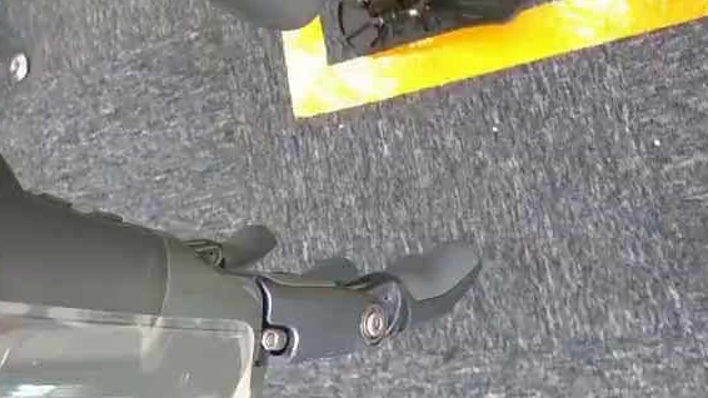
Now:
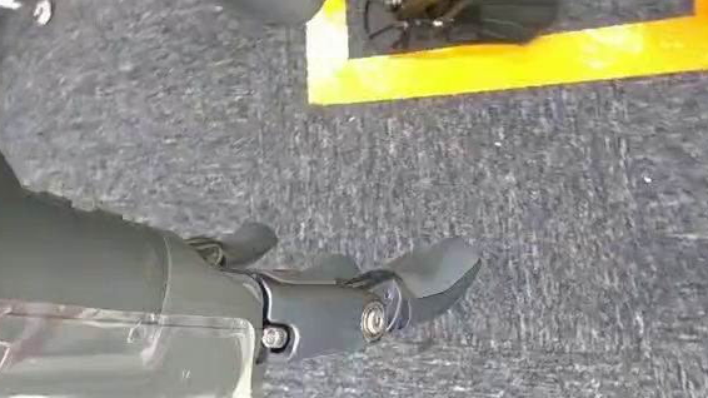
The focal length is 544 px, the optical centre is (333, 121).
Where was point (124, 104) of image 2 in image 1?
[109, 147]
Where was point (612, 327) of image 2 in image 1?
[645, 305]
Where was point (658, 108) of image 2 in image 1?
[655, 66]
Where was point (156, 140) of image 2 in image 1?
[146, 179]
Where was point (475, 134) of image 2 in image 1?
[470, 122]
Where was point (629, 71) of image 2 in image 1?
[619, 33]
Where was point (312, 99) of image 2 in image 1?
[297, 112]
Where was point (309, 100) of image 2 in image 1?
[295, 114]
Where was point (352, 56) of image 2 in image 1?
[332, 62]
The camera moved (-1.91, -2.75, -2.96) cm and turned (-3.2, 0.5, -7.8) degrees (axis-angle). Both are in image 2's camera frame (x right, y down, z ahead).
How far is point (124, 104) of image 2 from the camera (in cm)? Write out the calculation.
Match in image 1: (109, 147)
Lens distortion: small
Corrected for the turn = (109, 147) rotated by (3.2, -0.5, 7.8) degrees = (104, 86)
Parallax in x = 104 − 124 = -20 px
Pixels from centre = 104 − 333 = -229 px
Depth = (focal length × move right − pixels from centre × move ahead) ÷ parallax = (544 × (-1.91) − (-229) × (-2.96)) ÷ (-20) = (-1039.04 − 677.84) ÷ (-20) = -1716.88 ÷ (-20) = 85.8 cm
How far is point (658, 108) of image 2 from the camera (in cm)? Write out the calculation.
Match in image 1: (655, 66)
Lens distortion: small
Corrected for the turn = (655, 66) rotated by (3.2, -0.5, 7.8) degrees = (657, 80)
Parallax in y = 80 − 108 = -28 px
Pixels from centre = 80 − 121 = -41 px
Depth = (focal length × move down − pixels from centre × move ahead) ÷ parallax = (544 × (-2.75) − (-41) × (-2.96)) ÷ (-28) = (-1496 − 121.36) ÷ (-28) = -1617.36 ÷ (-28) = 57.8 cm
